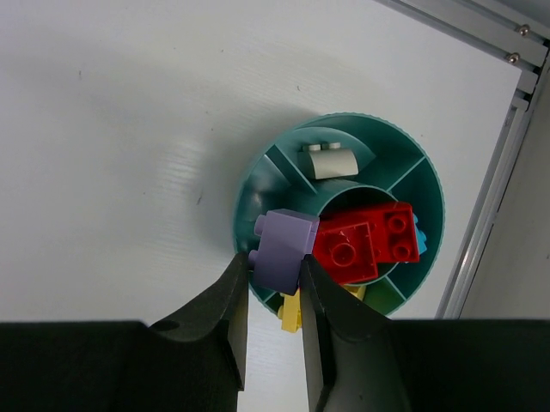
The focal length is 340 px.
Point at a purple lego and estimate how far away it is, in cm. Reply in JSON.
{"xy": [287, 232], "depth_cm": 14.1}
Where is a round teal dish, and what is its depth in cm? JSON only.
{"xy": [396, 169], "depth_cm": 23.9}
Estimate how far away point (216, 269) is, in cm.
30.6
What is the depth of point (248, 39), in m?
0.282
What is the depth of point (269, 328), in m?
0.325
